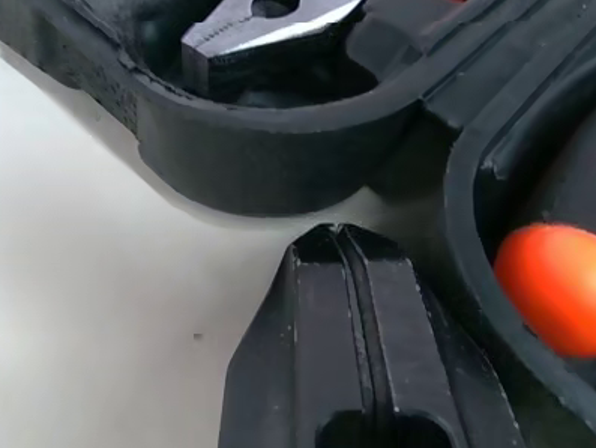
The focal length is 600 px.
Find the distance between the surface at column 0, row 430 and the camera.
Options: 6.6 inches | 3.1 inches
3.1 inches
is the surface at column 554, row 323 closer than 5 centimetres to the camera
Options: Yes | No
No
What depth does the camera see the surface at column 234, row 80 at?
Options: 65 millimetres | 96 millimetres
96 millimetres
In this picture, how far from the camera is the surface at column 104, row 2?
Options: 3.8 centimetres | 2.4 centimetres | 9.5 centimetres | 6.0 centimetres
9.5 centimetres
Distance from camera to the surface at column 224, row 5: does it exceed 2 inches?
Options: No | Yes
Yes
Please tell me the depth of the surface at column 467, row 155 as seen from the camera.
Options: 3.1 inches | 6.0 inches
3.1 inches
